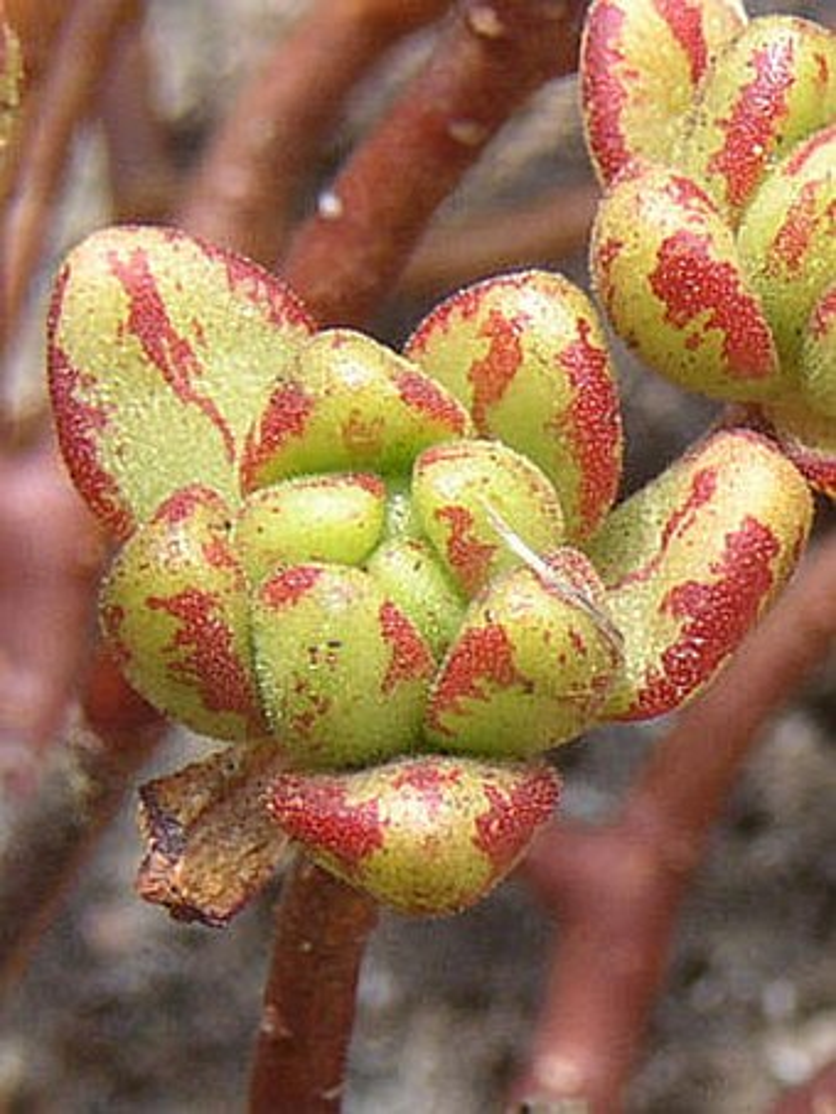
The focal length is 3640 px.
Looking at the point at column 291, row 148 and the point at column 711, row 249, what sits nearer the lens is the point at column 711, row 249.
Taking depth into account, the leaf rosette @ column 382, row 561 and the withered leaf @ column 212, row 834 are one centimetre apart.
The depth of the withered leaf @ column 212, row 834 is twelve centimetres.
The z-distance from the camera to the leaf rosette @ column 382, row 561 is eleven centimetres.
